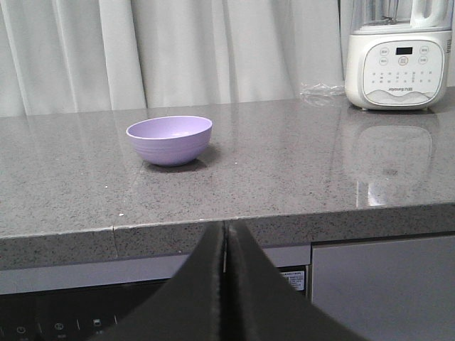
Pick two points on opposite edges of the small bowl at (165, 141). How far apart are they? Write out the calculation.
True size ≈ 11.3 cm
Opposite edges: (131, 141), (208, 141)
Size in the image = 208 - 131 = 77 px
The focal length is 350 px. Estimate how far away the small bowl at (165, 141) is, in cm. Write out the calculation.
Depth = focal length * true size / size in the image = 350 * 11.3 / 77 = 51.4 cm
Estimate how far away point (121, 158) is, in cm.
59.6
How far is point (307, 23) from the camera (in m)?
0.95
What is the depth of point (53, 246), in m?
0.39
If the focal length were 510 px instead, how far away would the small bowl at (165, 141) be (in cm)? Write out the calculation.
Depth = focal length * true size / size in the image = 510 * 11.3 / 77 = 74.8 cm
